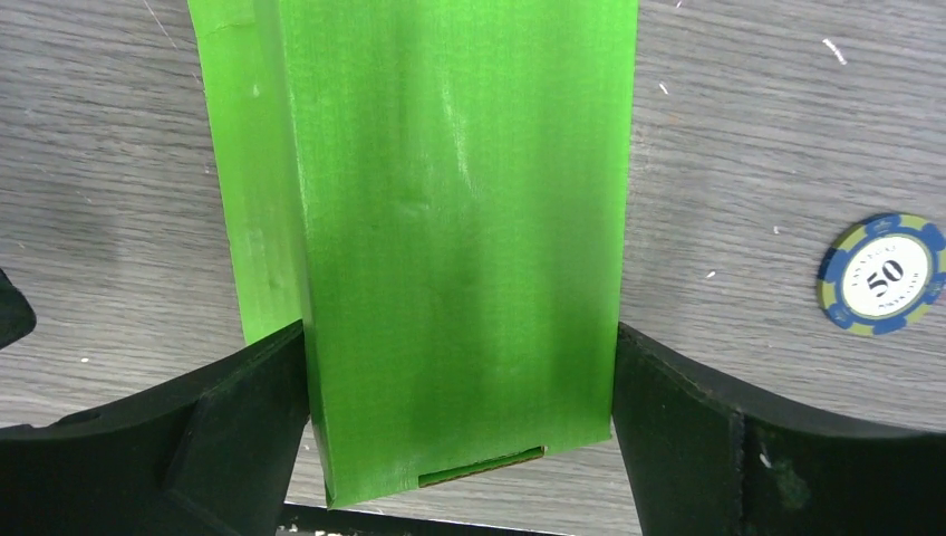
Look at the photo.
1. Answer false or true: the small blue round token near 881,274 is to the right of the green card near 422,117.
true
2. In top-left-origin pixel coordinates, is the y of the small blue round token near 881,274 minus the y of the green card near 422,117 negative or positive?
positive
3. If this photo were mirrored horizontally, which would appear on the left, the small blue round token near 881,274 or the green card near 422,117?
the small blue round token
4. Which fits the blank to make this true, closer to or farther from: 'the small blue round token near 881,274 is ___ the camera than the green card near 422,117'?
farther from
